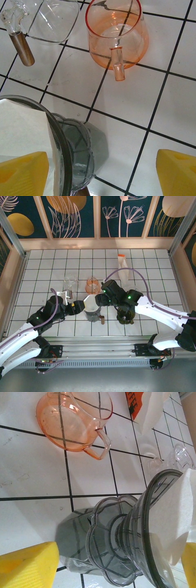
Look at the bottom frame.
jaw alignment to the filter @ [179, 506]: Right 3.7 cm, then up 1.9 cm.
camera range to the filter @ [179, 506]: 10.1 cm.
